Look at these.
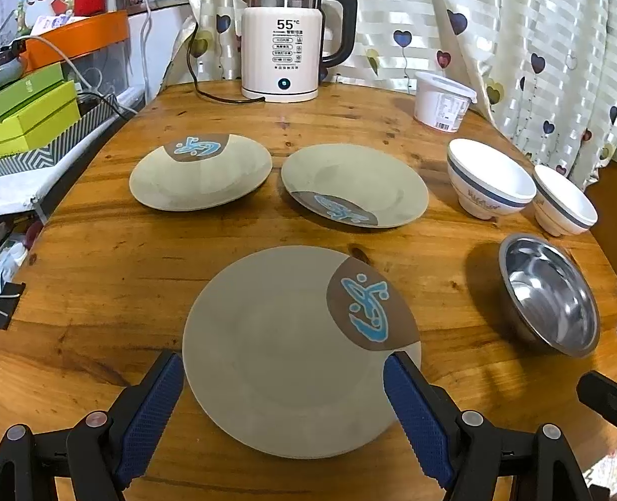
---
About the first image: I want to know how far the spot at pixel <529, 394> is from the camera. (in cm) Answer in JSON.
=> {"answer_cm": 17.4}
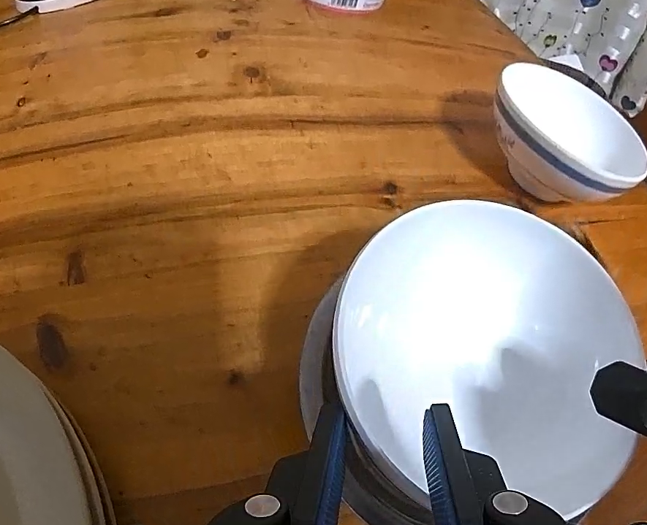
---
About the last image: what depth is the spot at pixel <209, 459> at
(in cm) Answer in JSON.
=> {"answer_cm": 15.7}
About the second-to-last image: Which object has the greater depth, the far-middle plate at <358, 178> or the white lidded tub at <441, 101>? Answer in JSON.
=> {"answer": "white lidded tub"}
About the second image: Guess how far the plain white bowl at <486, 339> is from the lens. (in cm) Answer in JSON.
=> {"answer_cm": 16.1}
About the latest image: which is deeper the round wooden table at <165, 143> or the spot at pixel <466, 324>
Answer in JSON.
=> {"answer": "round wooden table at <165, 143>"}
